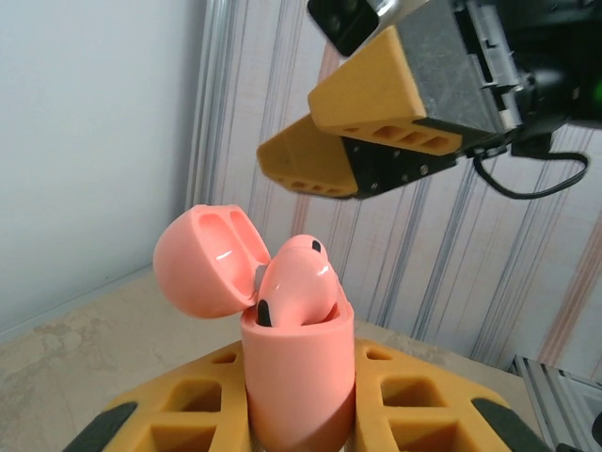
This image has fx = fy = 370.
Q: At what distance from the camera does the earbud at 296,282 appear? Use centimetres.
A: 7.3
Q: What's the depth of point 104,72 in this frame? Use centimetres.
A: 61.5
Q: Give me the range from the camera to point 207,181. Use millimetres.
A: 842
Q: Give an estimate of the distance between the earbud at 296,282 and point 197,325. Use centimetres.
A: 57.2
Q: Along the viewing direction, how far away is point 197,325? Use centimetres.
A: 59.8
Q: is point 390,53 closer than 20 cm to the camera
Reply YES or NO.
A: YES
